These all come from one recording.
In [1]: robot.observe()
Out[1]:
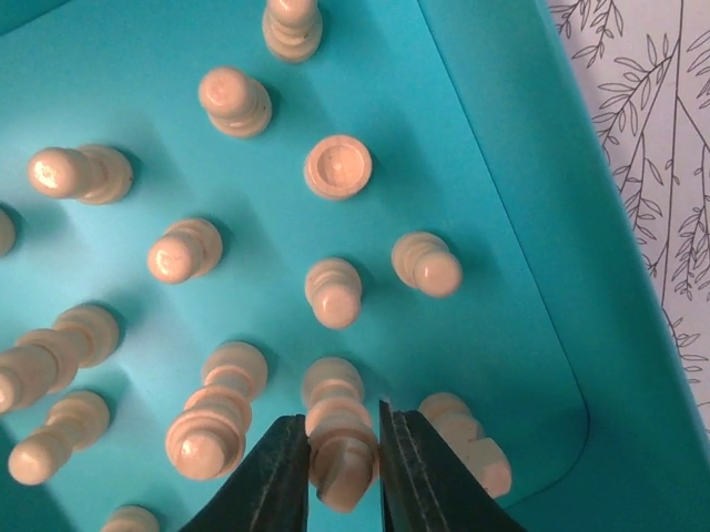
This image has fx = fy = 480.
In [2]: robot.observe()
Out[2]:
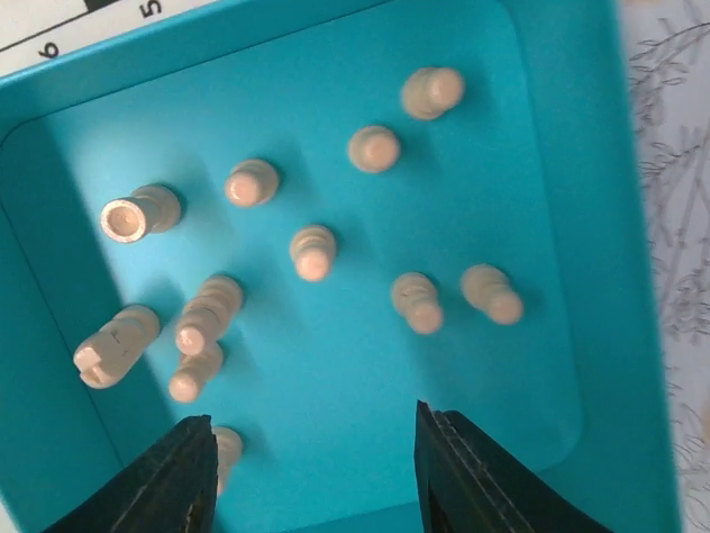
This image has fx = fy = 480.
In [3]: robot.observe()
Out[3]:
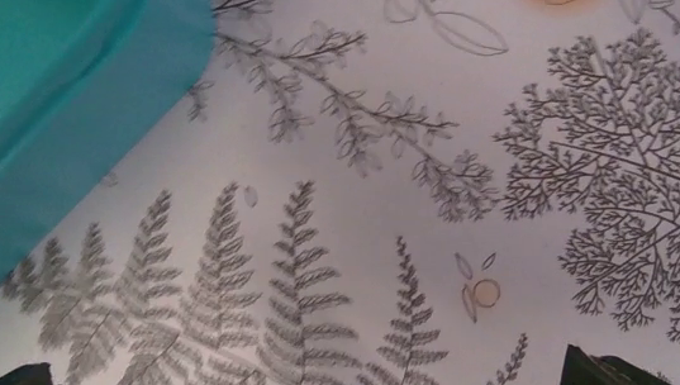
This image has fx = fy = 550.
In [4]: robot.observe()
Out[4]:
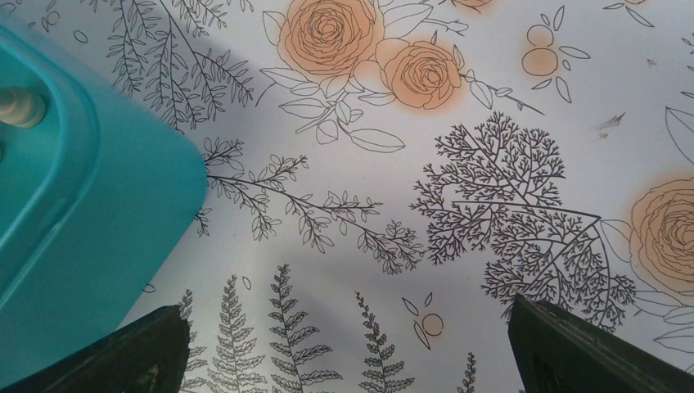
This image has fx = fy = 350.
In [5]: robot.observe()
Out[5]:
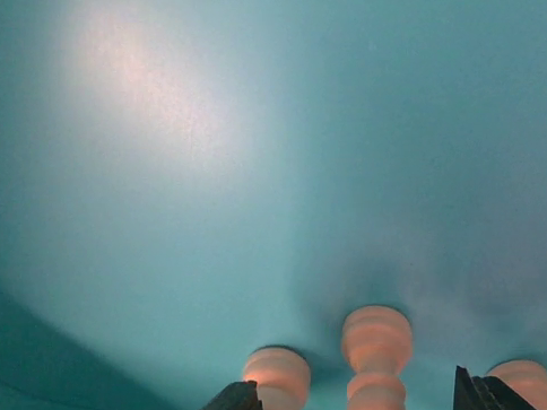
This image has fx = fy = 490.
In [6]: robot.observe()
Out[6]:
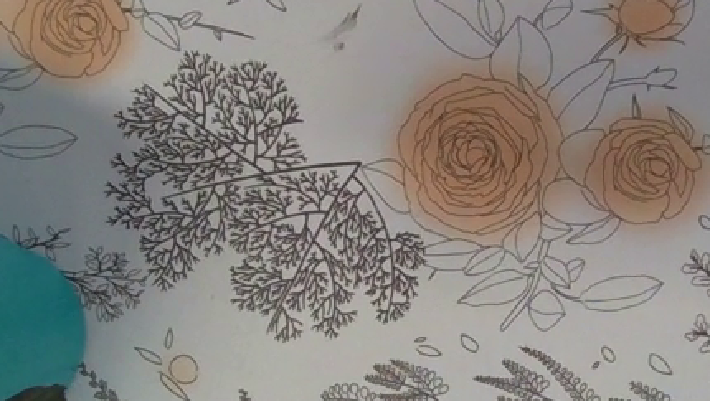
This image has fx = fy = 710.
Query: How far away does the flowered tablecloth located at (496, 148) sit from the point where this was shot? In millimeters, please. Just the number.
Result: 172
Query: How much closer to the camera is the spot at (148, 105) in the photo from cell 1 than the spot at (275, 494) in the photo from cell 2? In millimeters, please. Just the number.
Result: 74
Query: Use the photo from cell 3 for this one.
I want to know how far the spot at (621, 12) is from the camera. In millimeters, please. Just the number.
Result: 143
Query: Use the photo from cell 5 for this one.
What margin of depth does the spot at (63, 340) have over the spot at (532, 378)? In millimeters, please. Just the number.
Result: 24
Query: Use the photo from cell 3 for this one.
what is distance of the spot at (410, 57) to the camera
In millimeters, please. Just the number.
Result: 142
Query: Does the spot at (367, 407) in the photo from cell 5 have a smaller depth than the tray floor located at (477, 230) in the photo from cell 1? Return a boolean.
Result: true
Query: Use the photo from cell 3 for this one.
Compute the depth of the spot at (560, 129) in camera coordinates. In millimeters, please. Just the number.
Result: 145
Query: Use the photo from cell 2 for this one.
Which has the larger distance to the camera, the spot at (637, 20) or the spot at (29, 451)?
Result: spot at (637, 20)
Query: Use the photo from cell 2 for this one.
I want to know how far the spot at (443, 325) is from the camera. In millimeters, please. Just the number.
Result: 182
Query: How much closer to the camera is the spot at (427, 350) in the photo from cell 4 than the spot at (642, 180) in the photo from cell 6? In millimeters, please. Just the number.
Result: 50
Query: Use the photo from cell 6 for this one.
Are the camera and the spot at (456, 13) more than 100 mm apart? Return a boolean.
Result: true
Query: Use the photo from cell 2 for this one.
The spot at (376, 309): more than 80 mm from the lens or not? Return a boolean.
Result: true
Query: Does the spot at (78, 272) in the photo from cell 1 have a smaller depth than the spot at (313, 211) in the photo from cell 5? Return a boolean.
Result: false
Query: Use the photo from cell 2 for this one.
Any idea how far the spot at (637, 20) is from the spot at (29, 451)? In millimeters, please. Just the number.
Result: 236
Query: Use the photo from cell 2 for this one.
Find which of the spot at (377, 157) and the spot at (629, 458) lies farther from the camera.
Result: spot at (629, 458)
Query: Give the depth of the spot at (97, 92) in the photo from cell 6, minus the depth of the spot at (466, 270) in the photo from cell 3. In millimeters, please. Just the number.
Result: 34
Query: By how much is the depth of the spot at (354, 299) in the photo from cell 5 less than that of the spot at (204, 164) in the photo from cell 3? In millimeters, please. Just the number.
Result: 37
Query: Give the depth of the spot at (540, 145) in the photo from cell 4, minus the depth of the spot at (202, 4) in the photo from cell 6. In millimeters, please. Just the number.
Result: -52
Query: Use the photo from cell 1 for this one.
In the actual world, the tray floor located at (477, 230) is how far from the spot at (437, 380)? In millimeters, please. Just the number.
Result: 46
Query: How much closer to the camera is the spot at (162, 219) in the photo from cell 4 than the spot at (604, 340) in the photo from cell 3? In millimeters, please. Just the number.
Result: 34
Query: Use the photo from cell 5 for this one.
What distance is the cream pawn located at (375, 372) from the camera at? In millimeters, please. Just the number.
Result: 91
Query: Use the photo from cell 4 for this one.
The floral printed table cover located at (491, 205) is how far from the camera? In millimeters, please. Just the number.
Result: 123
